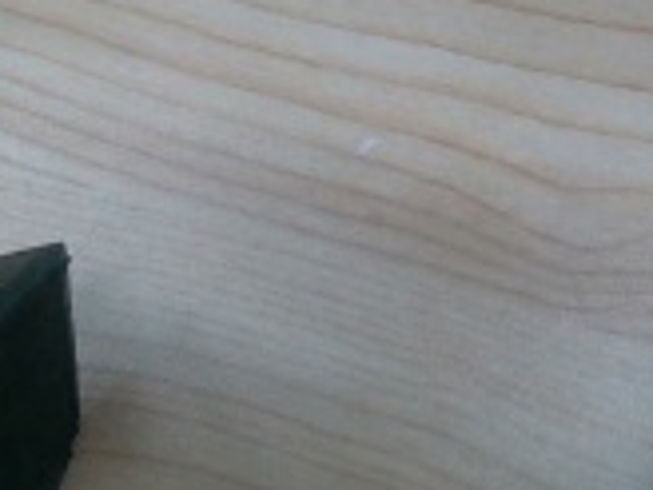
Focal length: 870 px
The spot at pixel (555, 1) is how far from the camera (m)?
0.132 metres
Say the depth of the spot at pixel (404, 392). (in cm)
10.4 centimetres
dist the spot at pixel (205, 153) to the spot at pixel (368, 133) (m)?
0.023 metres
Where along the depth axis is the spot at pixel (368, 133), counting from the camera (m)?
0.122 metres
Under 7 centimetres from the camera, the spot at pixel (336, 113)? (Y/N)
N
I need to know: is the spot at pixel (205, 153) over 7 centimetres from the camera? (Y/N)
Y
